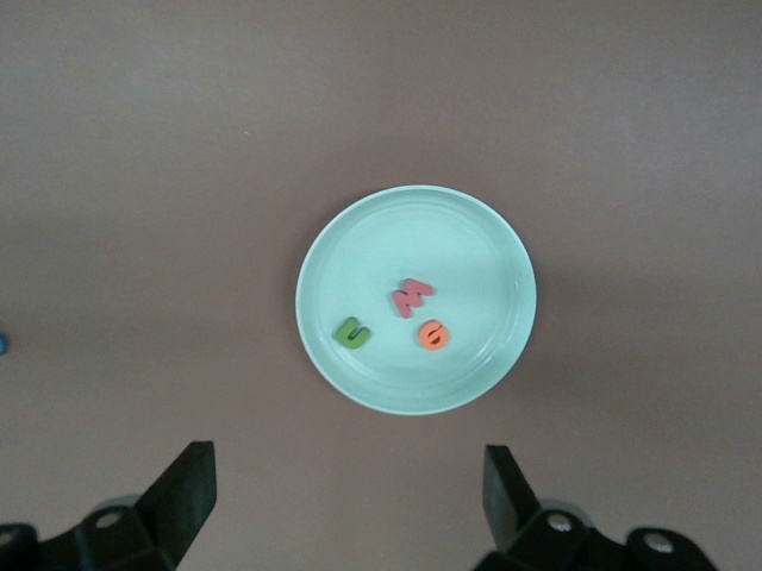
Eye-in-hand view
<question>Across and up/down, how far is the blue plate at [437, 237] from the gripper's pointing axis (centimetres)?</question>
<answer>You'd move 5.8 cm right and 7.5 cm up.</answer>
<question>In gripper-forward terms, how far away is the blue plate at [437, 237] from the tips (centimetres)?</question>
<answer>Approximately 23.1 cm.</answer>
